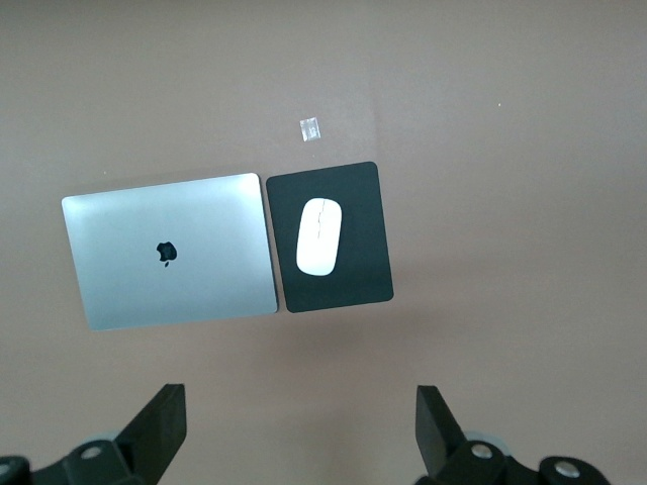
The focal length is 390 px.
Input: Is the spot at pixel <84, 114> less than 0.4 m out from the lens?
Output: no
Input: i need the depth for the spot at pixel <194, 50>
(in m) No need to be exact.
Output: 0.55 m
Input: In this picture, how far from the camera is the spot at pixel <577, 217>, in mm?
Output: 554 mm
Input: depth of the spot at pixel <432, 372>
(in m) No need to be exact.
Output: 0.60 m
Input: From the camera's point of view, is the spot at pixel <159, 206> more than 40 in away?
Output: no
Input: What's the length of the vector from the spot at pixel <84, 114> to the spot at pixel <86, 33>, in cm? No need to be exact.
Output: 11 cm
